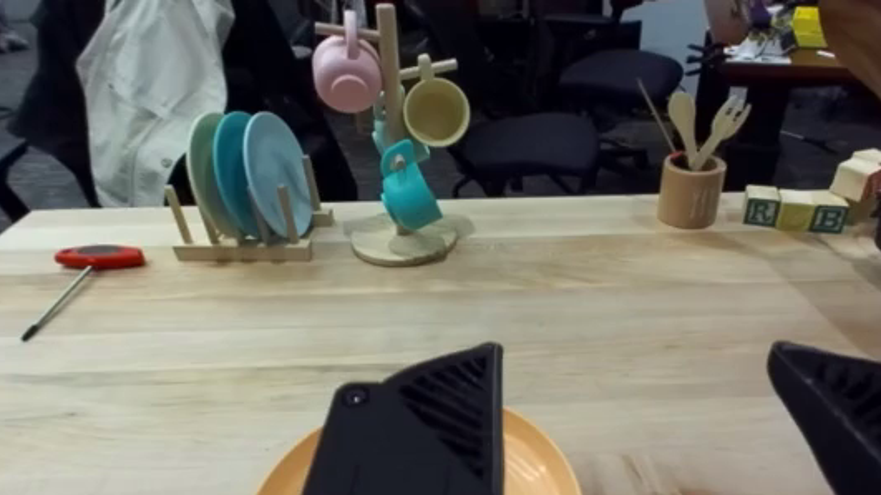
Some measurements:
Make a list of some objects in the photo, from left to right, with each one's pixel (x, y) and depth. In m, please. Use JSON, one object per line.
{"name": "red screwdriver", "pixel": [87, 259], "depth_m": 0.523}
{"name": "green plate", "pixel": [199, 161], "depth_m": 0.526}
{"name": "blue plate", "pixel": [228, 155], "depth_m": 0.530}
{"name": "blue plate", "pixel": [272, 153], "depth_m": 0.567}
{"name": "wooden mug tree", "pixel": [380, 243], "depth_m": 0.543}
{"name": "teal mug", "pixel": [407, 196], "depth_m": 0.528}
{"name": "wooden utensil cup", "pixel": [687, 200], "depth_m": 0.588}
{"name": "wooden letter block", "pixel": [762, 208], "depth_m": 0.588}
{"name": "wooden letter block", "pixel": [797, 211], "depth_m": 0.586}
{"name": "wooden letter block", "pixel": [830, 216], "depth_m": 0.587}

